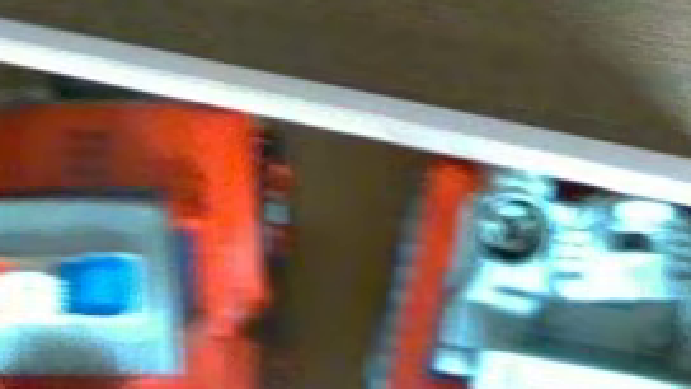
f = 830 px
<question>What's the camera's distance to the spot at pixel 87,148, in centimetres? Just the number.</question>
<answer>15.5</answer>
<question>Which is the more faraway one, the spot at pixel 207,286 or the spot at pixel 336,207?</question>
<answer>spot at pixel 336,207</answer>
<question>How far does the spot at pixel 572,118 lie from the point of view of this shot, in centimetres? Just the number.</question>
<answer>19.7</answer>
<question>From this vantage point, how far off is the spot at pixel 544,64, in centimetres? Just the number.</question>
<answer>19.5</answer>
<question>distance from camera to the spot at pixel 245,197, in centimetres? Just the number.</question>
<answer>16.2</answer>
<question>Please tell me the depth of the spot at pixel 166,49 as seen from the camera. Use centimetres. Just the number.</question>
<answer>19.8</answer>
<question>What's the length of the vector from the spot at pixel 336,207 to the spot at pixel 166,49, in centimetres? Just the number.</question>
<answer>5.6</answer>
